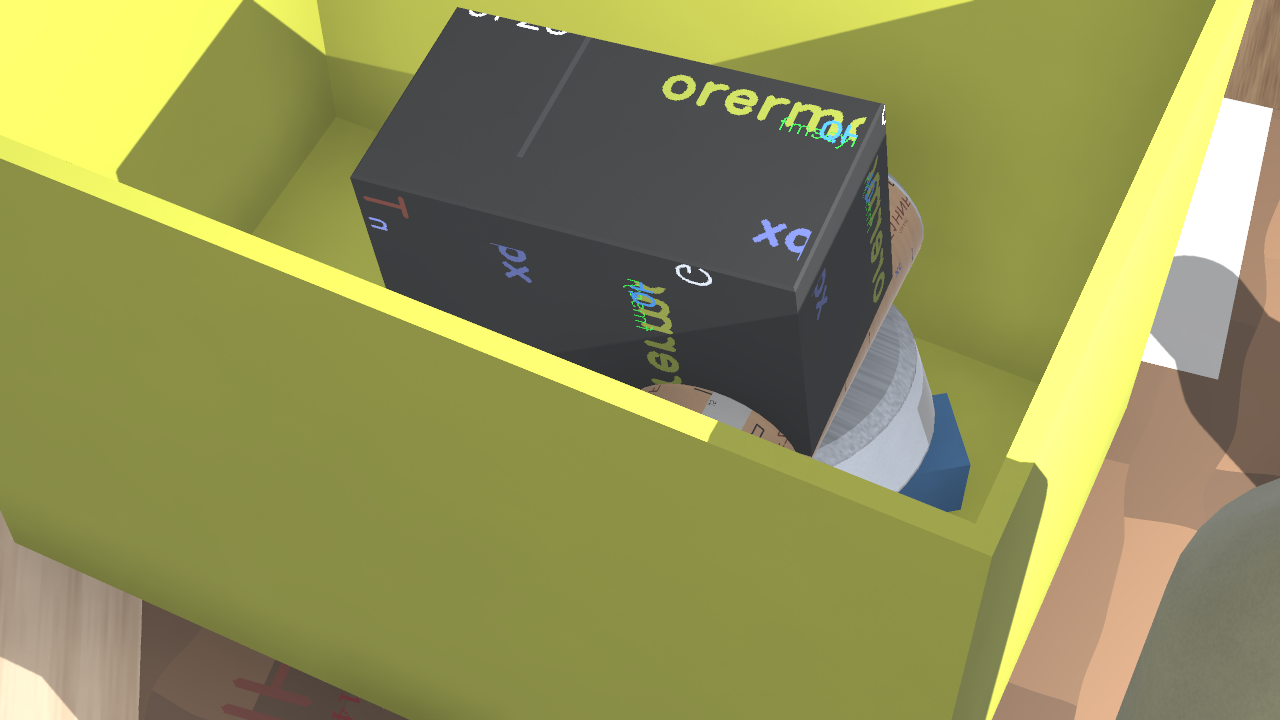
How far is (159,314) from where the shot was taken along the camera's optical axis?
56.7cm

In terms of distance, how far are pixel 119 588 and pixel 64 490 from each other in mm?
54

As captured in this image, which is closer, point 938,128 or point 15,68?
point 15,68

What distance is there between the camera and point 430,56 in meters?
0.641

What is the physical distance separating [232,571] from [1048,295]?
26.4 centimetres

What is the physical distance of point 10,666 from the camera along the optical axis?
0.712 m

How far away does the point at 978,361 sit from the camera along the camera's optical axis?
2.531 feet

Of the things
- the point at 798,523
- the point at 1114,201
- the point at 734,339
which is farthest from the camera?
the point at 1114,201

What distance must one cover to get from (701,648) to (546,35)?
0.178 metres

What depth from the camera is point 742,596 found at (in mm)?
545

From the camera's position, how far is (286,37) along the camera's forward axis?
77.1 cm

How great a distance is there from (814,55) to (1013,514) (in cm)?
23.4

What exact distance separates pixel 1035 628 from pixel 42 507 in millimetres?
305

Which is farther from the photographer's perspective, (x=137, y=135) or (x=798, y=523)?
(x=137, y=135)

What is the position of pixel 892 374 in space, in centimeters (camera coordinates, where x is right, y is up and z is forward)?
(7.4, -0.4, 68.6)

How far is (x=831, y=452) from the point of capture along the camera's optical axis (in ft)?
2.211

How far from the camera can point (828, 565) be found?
51.5 cm

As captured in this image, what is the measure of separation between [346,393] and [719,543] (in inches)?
3.84

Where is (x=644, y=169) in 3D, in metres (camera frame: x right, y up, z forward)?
(0.001, 0.050, 0.607)

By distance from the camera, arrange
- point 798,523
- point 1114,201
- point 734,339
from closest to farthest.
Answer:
point 798,523 < point 734,339 < point 1114,201

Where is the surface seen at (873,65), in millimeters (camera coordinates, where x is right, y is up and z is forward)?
(68, 86, 682)

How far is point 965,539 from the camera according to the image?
0.484 meters
